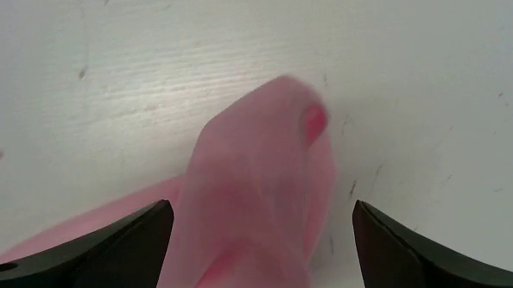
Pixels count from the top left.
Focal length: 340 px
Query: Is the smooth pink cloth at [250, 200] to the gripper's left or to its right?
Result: Left.
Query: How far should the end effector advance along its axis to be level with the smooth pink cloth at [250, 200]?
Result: 4.8 centimeters.
